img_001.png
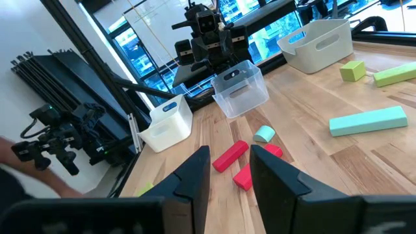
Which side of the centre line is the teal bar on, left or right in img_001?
right
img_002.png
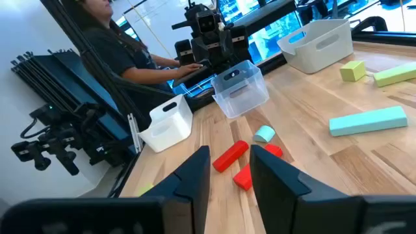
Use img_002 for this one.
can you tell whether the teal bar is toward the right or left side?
right
